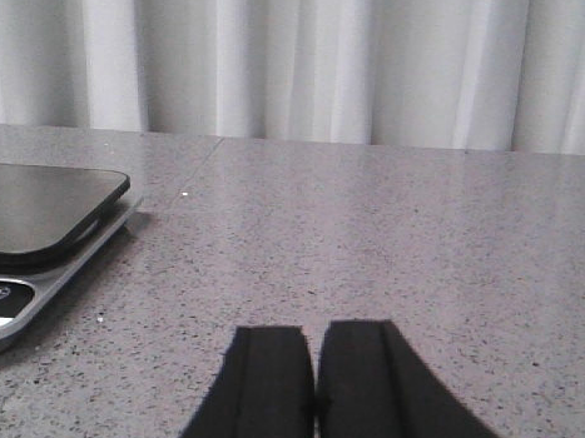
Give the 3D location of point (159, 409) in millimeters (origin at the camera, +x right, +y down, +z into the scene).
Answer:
(-58, 84, 276)

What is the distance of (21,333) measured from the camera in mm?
325

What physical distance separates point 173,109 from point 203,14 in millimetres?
121

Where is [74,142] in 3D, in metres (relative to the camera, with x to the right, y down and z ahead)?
(-0.239, -0.085, 0.682)

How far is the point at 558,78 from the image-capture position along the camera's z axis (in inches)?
27.54

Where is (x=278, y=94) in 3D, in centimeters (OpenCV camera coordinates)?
(-1.7, -15.0, 73.9)

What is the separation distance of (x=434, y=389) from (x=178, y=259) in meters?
0.34

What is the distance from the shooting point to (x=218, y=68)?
0.71 m

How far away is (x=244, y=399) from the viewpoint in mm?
83

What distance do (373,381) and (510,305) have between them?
1.023 feet

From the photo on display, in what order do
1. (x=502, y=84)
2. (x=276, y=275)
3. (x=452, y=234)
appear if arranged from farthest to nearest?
1. (x=502, y=84)
2. (x=452, y=234)
3. (x=276, y=275)

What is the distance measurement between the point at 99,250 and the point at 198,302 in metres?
0.10

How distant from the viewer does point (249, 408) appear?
3.19 inches

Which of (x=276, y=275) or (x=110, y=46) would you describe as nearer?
(x=276, y=275)

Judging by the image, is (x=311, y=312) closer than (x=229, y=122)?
Yes

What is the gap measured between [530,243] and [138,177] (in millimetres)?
347

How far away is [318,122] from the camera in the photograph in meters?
0.74

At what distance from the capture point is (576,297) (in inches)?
15.34

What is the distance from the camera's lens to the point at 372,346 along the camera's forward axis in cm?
9.8

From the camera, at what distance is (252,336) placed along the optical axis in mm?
100

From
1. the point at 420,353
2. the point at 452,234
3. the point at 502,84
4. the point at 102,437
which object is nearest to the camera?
the point at 102,437

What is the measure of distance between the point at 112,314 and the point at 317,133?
0.44 meters

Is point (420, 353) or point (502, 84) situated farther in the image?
point (502, 84)
